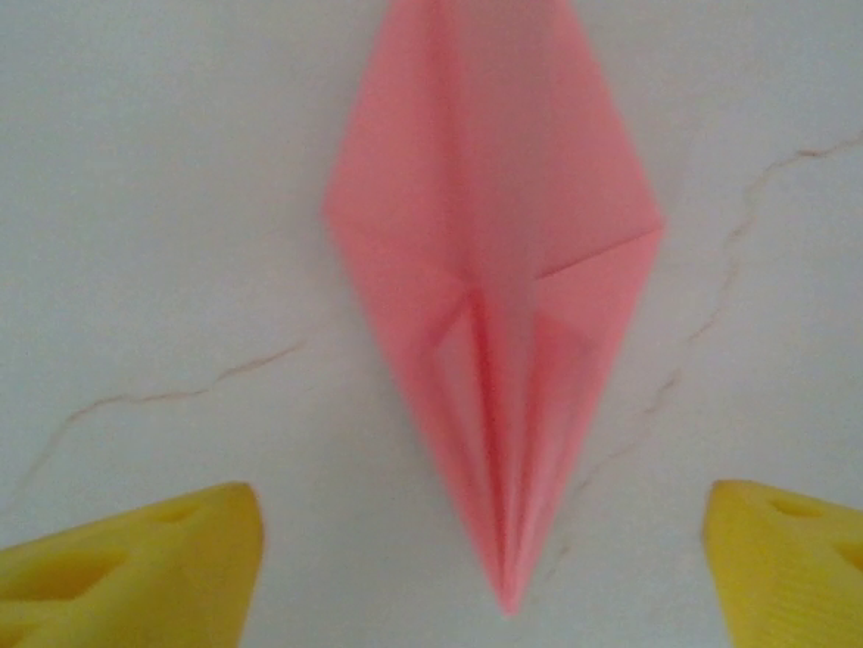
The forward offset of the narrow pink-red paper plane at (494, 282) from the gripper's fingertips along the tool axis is 10.0 cm.
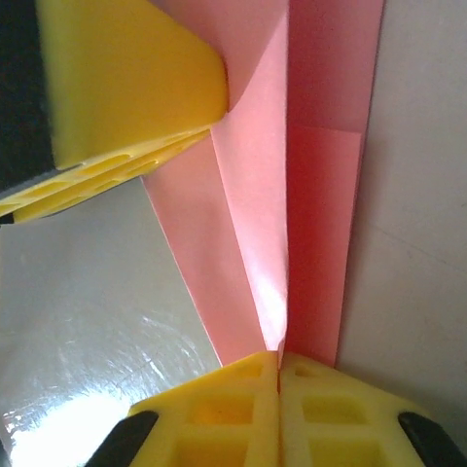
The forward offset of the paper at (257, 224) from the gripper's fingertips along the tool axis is 1.5 cm.
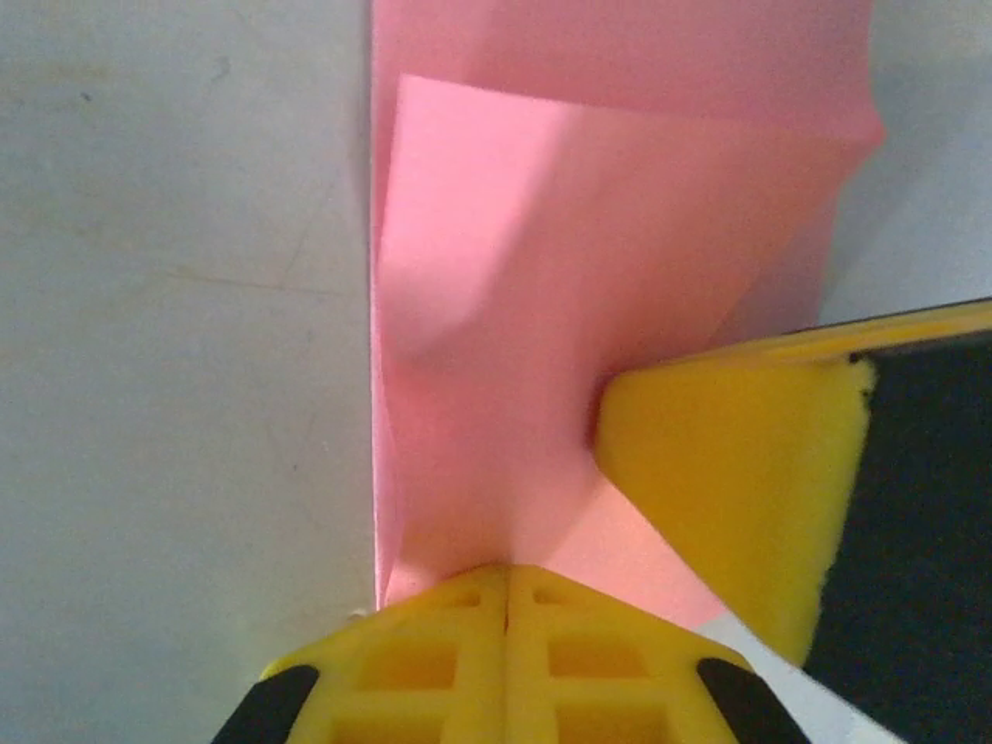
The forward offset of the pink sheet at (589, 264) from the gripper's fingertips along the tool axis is 1.4 cm.
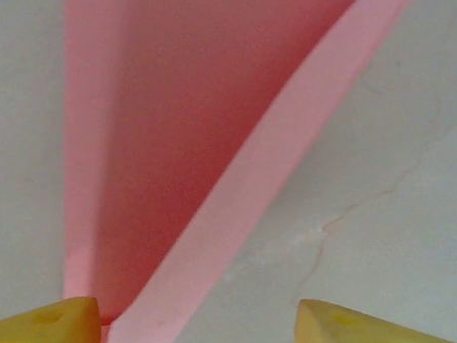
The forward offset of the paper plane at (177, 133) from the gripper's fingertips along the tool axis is 3.7 cm.
